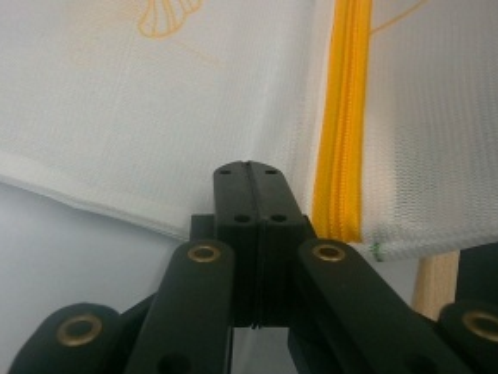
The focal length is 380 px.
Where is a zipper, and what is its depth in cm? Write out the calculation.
Position in the image: (343, 130)
Edge pixels: (323, 119), (362, 121)
Size in the image = sqrt((362 - 323)^2 + (121 - 119)^2) = 39 px
Physical size ≈ 1.2 cm
Distance from the camera = focal length * physical size / size in the image = 380 * 1.2 / 39 = 11.7 cm
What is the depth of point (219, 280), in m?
0.065
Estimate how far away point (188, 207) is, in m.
0.101
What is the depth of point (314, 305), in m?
0.065
